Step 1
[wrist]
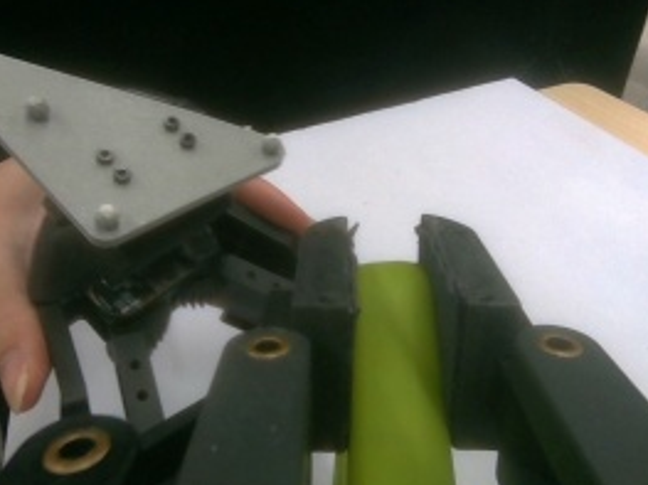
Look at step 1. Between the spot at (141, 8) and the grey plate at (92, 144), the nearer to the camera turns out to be the grey plate at (92, 144).
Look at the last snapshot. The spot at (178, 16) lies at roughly 842 mm from the camera.
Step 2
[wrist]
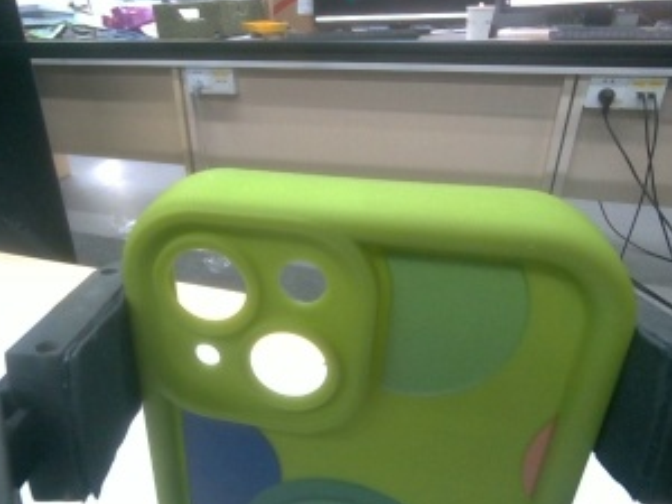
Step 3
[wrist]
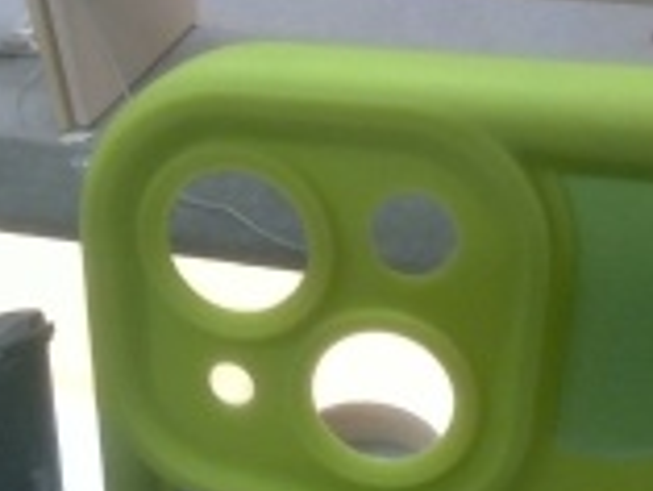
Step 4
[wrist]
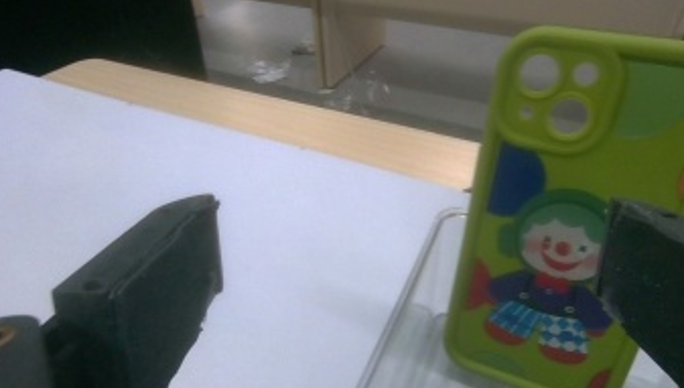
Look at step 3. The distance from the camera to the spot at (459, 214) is 61 mm.
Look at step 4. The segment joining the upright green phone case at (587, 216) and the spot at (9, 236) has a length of 346 mm.
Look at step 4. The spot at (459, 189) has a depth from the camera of 320 mm.
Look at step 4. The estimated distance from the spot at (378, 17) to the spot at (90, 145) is 1367 mm.
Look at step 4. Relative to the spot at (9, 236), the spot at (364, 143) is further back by 98 mm.
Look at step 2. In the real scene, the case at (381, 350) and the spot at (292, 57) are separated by 1032 mm, point to point.
